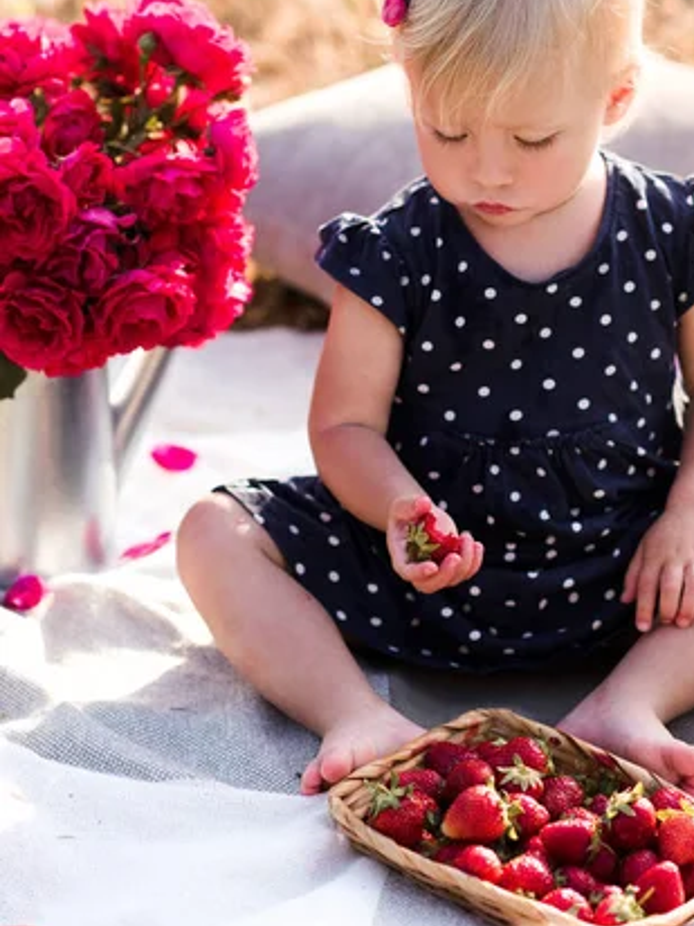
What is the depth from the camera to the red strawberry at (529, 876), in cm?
130.9
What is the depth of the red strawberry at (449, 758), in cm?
138.8
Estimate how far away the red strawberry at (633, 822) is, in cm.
134.4
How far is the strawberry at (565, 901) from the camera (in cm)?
130.0
